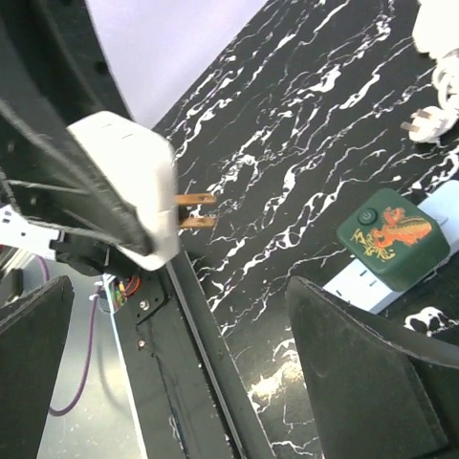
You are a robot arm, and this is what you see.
The dark green cube plug is at a depth of 27.4 centimeters.
The camera sees the white power strip at a depth of 30.7 centimeters.
The dark green cube plug measures 7.3 centimeters across.
